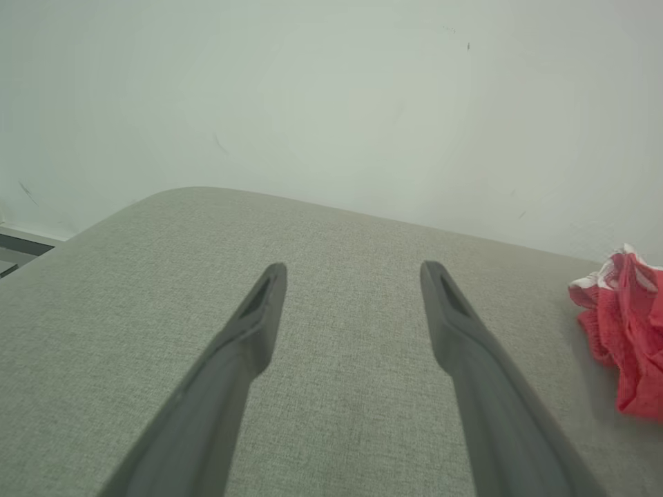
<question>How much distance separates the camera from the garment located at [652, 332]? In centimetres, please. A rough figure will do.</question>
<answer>It's roughly 23 centimetres from the lens.</answer>
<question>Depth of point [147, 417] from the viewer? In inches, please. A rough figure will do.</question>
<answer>Point [147, 417] sits about 8 inches away.</answer>
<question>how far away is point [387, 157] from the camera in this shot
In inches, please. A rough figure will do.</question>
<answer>Around 24 inches.</answer>
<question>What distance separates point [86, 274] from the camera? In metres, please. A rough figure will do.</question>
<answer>It's about 0.30 metres away.</answer>
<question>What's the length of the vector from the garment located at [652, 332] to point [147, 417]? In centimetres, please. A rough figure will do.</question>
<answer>Best guess: 35 centimetres.</answer>
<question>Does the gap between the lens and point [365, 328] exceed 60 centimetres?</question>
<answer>no</answer>
